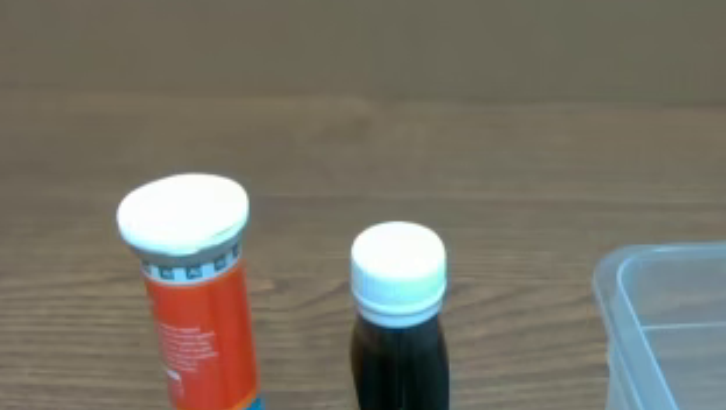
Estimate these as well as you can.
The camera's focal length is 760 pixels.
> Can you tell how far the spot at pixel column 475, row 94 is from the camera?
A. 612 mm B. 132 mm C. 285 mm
A
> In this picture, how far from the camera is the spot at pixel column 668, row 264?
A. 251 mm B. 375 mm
A
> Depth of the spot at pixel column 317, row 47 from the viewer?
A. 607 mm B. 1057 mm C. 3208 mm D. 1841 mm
A
